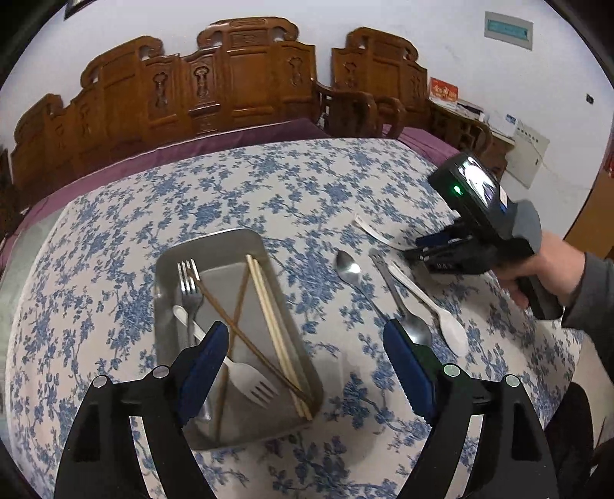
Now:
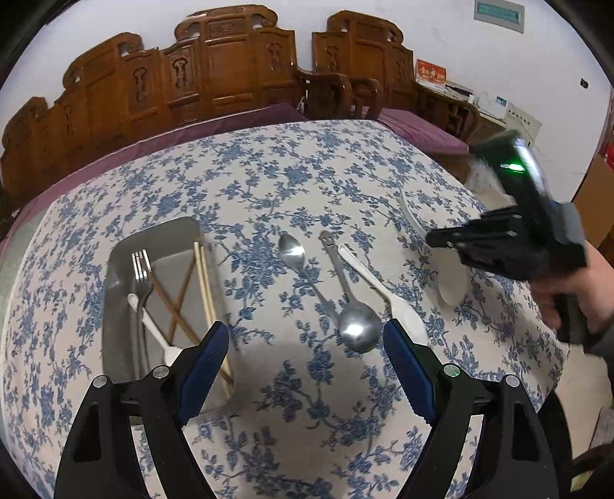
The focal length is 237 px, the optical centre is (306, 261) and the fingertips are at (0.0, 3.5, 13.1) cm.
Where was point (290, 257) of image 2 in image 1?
[349, 273]
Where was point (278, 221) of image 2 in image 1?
[329, 238]
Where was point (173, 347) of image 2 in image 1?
[235, 364]
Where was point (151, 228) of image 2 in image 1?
[202, 238]
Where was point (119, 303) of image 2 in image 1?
[163, 315]
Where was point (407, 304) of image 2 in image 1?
[452, 317]
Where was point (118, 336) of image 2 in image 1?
[164, 350]
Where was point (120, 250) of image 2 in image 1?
[166, 258]
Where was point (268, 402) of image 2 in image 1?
[338, 412]
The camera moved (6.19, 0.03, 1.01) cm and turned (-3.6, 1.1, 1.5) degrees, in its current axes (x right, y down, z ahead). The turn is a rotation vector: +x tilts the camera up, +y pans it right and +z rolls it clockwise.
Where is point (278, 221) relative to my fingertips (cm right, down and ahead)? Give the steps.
In image 1: (329, 238)
Lens distortion: small
Without the rotation = (329, 238) rotated by (3.6, -1.1, -1.5) degrees = (324, 222)
Disparity in x = 324 - 278 = 46 px
Pixels from centre = 324 - 306 = 18 px
Depth = (focal length · move right - pixels from centre · move ahead) / disparity = (237 · 6.19 - 18 · 1.01) / 46 = (1467.03 - 18.18) / 46 = 1448.85 / 46 = 31.5 cm
Right of the camera = (x - centre x) · depth / focal length = (278 - 306) · 31.5 / 237 = -3.7 cm
Down from the camera = (y - centre y) · depth / focal length = (221 - 261) · 31.5 / 237 = -5.3 cm
Offset = (right, down, depth) - fingertips = (-3.7, -5.3, 31.5) - (0.0, 3.5, 13.1) = (-3.7, -8.8, 18.4) cm
If I closed now, would that point be between the fingertips? no
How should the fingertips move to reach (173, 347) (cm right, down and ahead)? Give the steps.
In image 1: (235, 364)
Lens distortion: too large to triangulate
Estimated depth ≈ 18.2 cm
Right of the camera ≈ -12.2 cm
Down from the camera ≈ 8.0 cm
Offset = (right, down, depth) - fingertips = (-12.2, 8.0, 18.2) - (0.0, 3.5, 13.1) = (-12.2, 4.5, 5.1) cm
If I closed now, would that point be between the fingertips? no
